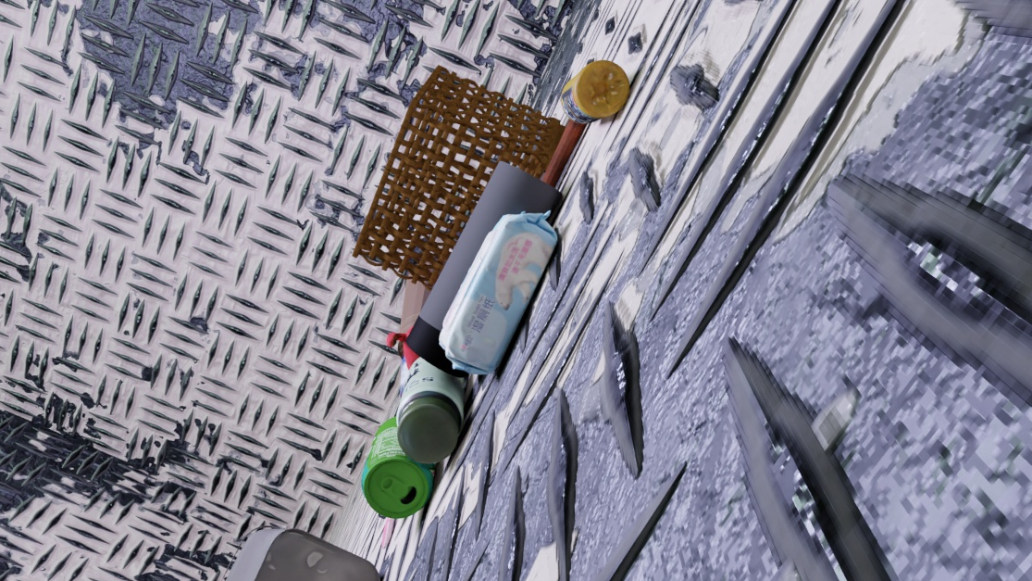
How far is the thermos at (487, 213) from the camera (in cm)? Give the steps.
Opposite edges: (532, 176), (431, 364)
True size across the line of sight: about 24.9 cm
Apparent size = sqrt((532 - 431)^2 + (364 - 176)^2) = 213 px
Focal length: about 850 px
Distance = focal length * true size / apparent size = 850 * 24.9 / 213 = 99.4 cm
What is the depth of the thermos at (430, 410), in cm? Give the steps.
Opposite edges: (440, 369), (418, 462)
True size across the line of sight: about 11.3 cm
Apparent size = sqrt((440 - 418)^2 + (462 - 369)^2) = 96 px
Distance = focal length * true size / apparent size = 850 * 11.3 / 96 = 100.1 cm
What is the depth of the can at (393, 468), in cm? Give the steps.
Opposite edges: (395, 417), (395, 519)
True size across the line of sight: about 12.2 cm
Apparent size = 519 - 417 = 102 px
Distance = focal length * true size / apparent size = 850 * 12.2 / 102 = 101.7 cm
